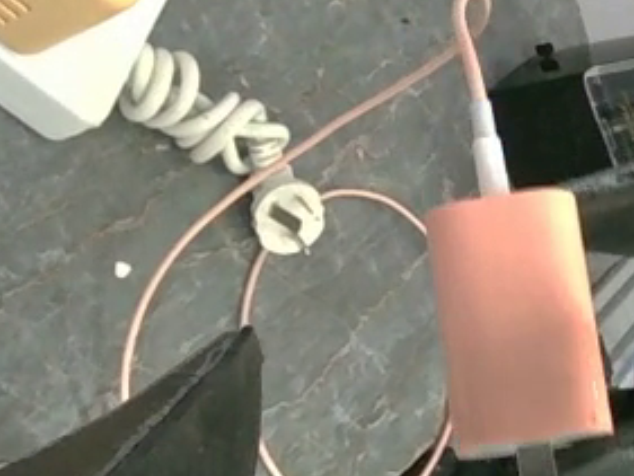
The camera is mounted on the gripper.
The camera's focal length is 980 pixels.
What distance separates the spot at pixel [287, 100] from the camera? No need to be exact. 468 mm
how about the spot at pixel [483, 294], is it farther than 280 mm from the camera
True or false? false
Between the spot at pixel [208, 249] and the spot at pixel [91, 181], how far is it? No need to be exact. 59 mm
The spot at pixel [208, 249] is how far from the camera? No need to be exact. 418 mm
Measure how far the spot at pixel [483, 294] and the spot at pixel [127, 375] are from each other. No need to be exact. 241 mm
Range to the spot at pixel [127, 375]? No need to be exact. 380 mm
